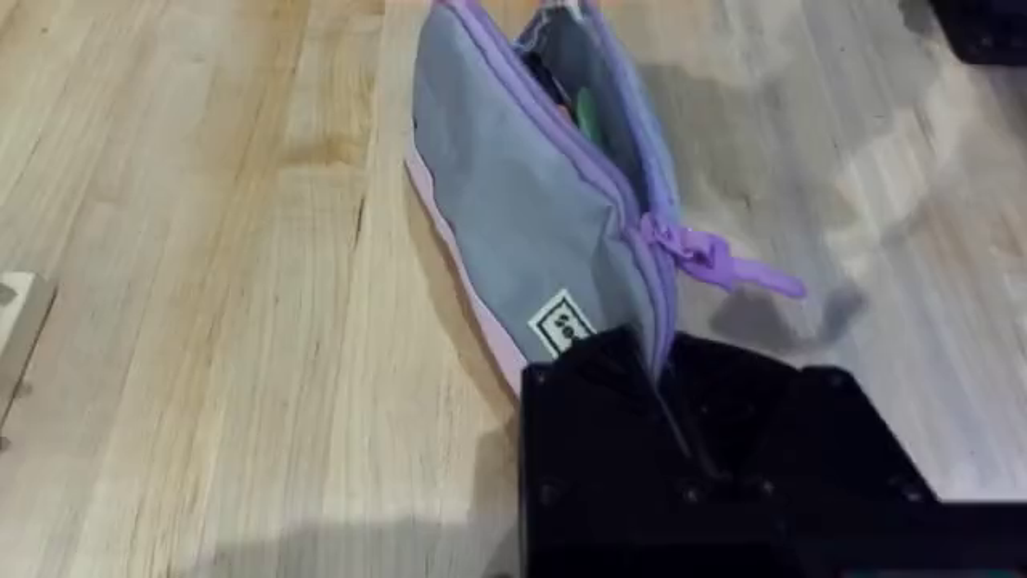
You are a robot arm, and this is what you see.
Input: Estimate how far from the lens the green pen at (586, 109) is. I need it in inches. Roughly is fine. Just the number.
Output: 9
